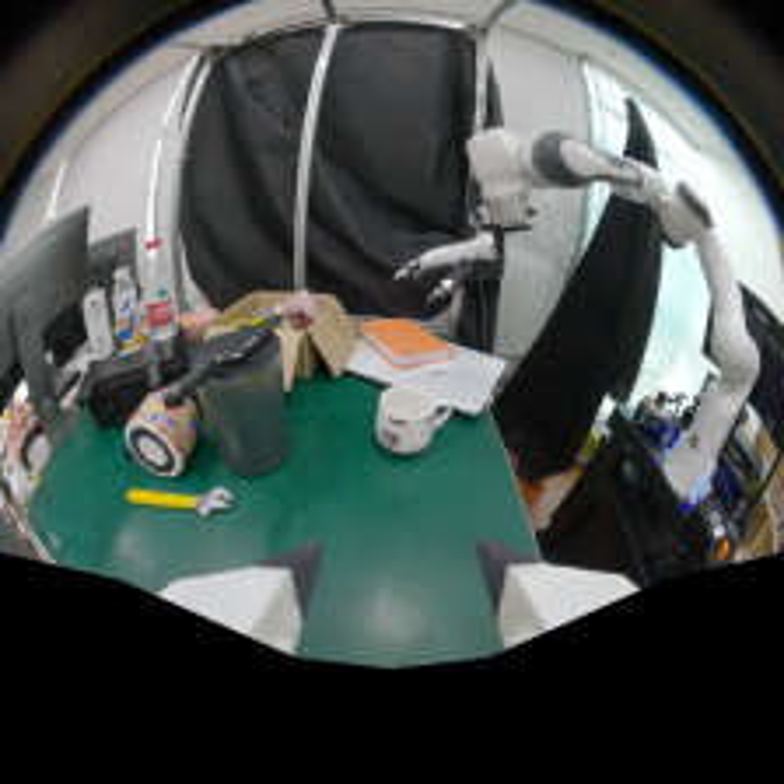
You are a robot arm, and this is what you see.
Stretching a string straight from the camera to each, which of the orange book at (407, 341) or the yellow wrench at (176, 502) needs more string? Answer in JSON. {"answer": "the orange book"}
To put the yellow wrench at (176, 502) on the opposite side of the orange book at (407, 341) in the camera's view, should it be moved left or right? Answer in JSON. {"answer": "right"}
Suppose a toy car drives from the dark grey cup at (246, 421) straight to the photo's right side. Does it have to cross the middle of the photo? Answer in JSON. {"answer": "yes"}
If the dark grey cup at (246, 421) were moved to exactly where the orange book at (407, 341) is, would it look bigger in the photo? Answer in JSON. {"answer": "no"}
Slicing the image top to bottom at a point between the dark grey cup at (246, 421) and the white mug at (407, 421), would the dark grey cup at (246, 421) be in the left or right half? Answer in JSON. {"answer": "left"}
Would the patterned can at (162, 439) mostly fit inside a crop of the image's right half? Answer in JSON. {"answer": "no"}
